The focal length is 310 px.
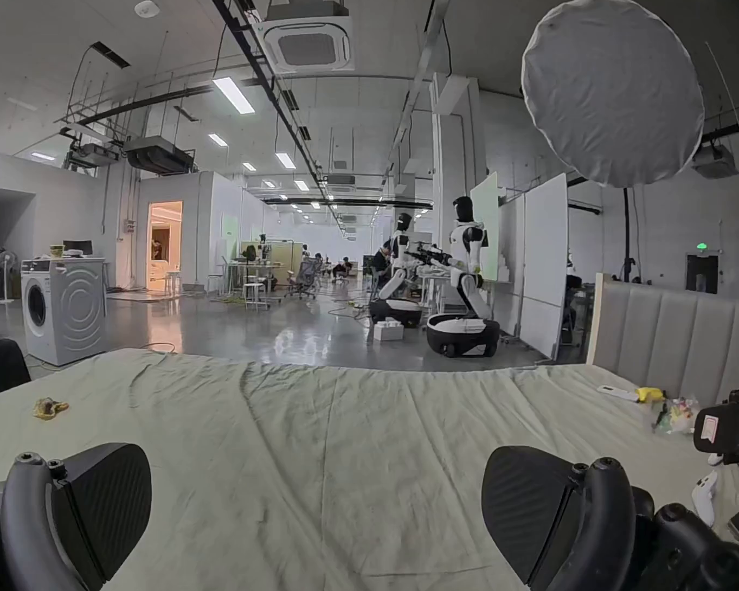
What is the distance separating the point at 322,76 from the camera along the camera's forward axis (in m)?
5.485

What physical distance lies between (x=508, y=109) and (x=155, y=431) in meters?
8.217

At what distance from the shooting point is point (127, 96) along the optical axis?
13.912 ft

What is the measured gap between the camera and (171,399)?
62.2 centimetres

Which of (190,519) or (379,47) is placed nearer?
(190,519)

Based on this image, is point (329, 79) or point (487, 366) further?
point (329, 79)

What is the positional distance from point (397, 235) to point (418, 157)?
402.3cm

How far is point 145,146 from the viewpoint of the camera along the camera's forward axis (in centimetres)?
480.3

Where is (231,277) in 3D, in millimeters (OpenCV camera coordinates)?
(-3014, -410, 6310)

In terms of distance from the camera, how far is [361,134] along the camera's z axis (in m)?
7.309

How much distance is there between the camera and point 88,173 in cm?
500.6

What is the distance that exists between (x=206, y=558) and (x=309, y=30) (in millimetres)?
3653

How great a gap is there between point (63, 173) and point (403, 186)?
8.270m

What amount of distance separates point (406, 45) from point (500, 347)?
5130 millimetres

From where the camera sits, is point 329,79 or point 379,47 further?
point 329,79

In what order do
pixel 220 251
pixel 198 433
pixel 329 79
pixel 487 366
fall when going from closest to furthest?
1. pixel 198 433
2. pixel 487 366
3. pixel 329 79
4. pixel 220 251

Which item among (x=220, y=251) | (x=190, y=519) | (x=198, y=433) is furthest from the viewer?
(x=220, y=251)

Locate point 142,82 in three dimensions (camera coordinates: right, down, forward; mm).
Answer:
(-4305, -4377, 4017)

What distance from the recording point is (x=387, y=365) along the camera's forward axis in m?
2.638

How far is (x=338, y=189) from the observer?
7716 mm

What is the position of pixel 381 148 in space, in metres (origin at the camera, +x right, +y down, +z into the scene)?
(0.413, -3.861, 7.575)

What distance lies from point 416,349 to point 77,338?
3105 mm

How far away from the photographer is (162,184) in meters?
5.998
